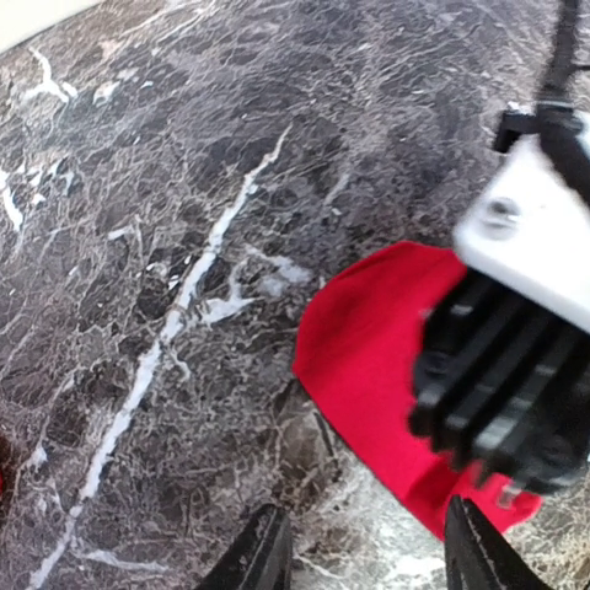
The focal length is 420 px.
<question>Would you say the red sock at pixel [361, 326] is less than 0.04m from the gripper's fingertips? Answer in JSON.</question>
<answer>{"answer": false}</answer>
